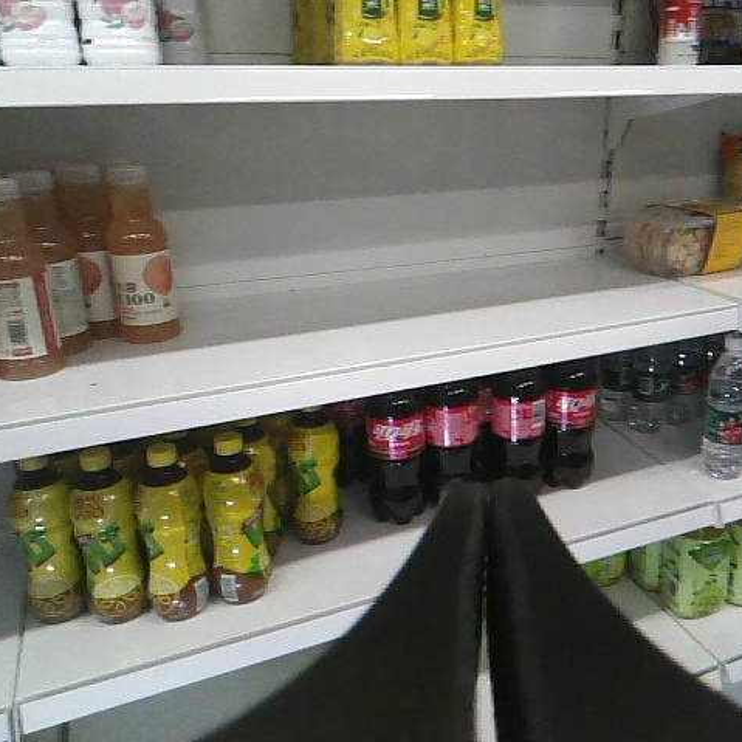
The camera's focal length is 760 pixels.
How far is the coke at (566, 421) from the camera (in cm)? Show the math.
Actual size ≈ 6.8 cm
Edge pixels: (548, 420), (594, 424)
Size in the image = √((594 − 548)² + (424 − 420)²) = 46 px
Depth = focal length × actual size / size in the image = 760 × 6.8 / 46 = 112.3 cm
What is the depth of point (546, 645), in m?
0.07
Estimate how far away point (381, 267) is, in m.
1.13
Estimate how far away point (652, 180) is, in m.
1.29
